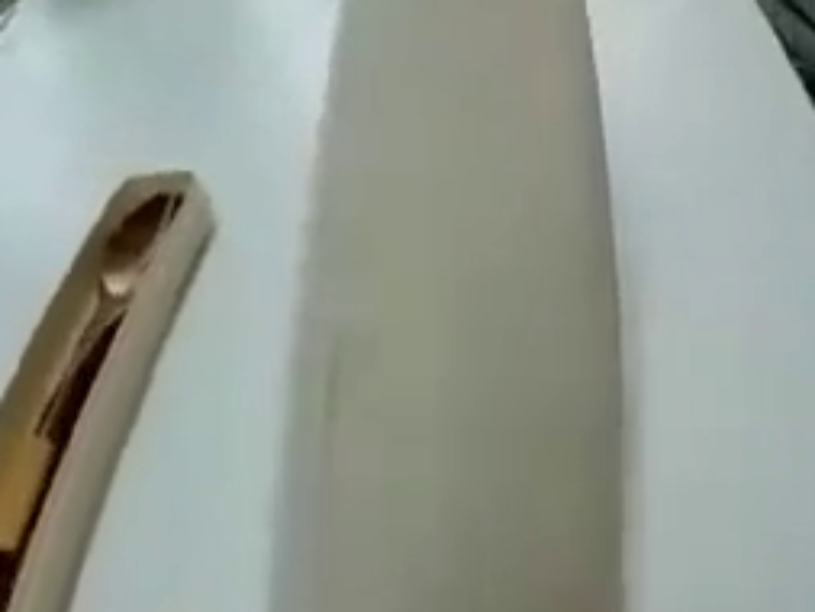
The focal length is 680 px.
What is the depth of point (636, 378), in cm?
21.9
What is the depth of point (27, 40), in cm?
56.7
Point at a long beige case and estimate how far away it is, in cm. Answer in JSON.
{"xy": [442, 607], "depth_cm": 8.8}
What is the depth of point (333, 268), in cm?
10.6
